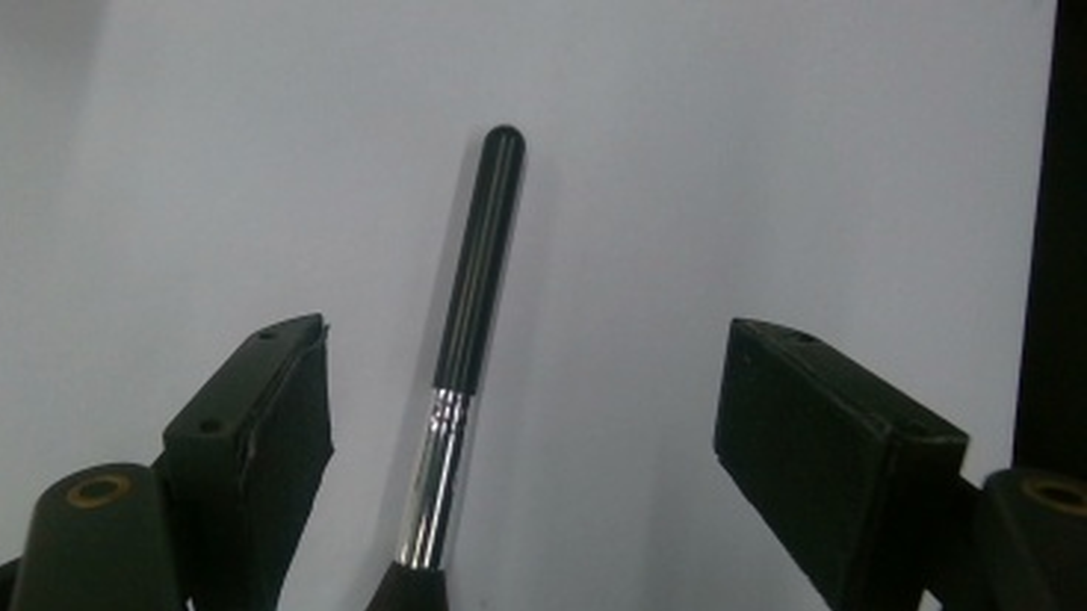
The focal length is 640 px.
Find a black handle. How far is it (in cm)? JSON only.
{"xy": [494, 202], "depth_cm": 17.4}
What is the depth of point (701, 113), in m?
0.190
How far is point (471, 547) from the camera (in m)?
0.178
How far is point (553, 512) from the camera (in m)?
0.180
